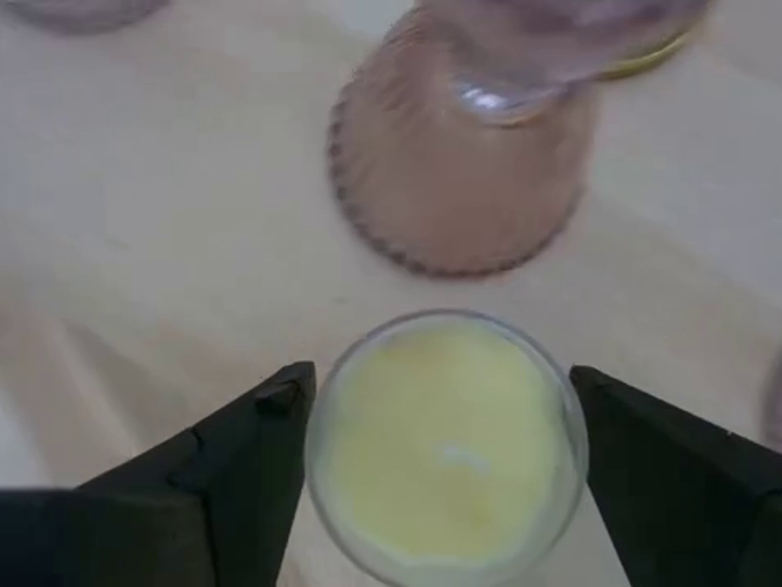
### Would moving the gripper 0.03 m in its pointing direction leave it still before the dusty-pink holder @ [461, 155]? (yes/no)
yes

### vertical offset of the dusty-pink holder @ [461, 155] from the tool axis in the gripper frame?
up by 0.041 m

